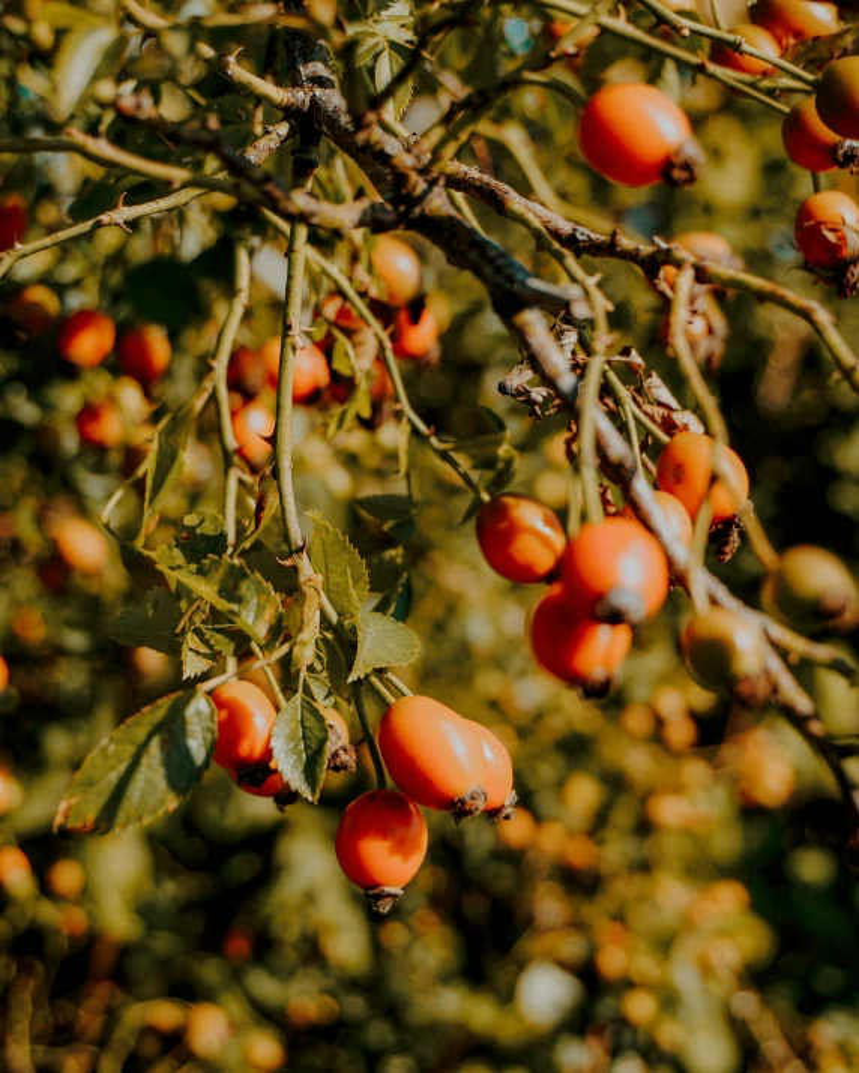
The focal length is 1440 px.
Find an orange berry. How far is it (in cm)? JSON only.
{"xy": [632, 134], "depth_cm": 22.8}
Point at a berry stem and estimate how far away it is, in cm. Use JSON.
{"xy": [590, 437], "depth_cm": 17.7}
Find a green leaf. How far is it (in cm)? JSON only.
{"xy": [141, 766], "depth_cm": 19.1}
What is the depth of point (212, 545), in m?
0.215
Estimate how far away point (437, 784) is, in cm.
21.3
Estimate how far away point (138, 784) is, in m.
0.190
